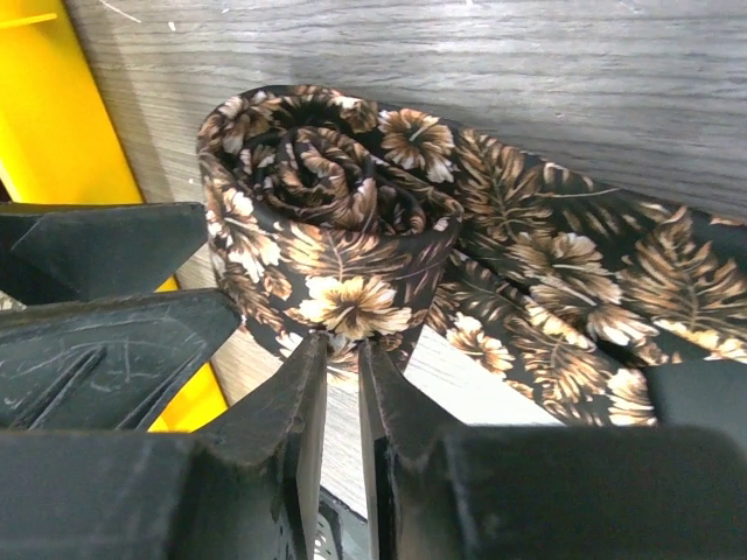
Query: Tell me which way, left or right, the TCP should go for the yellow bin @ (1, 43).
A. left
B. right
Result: A
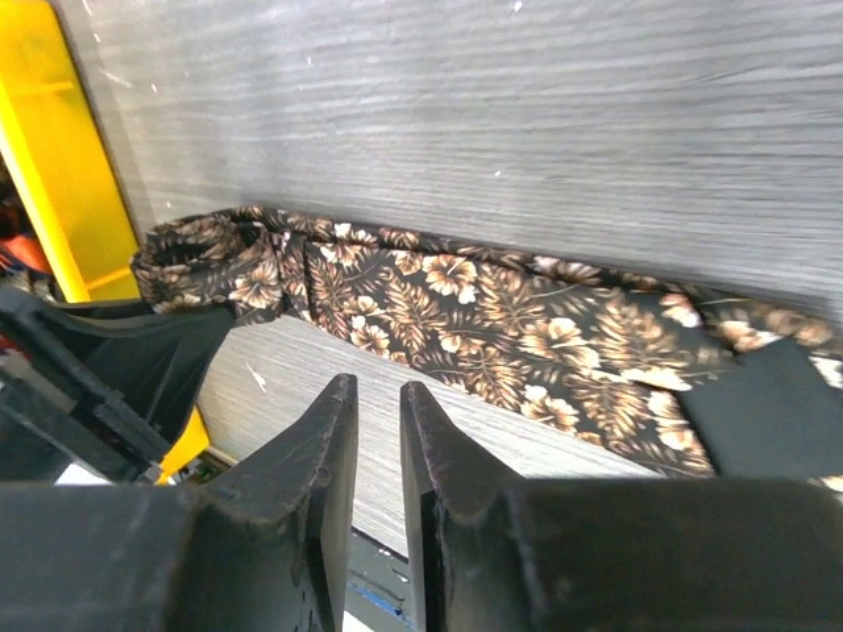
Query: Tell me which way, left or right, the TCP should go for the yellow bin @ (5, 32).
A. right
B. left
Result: B
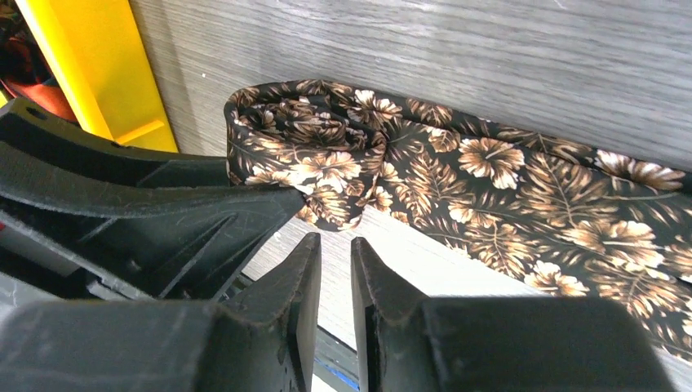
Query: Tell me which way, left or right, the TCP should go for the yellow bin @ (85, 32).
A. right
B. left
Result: B
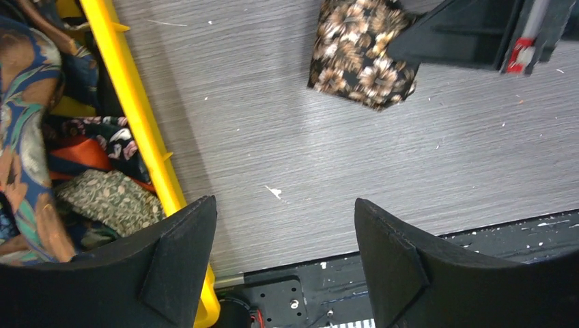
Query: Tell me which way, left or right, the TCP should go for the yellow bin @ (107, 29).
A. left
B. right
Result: A
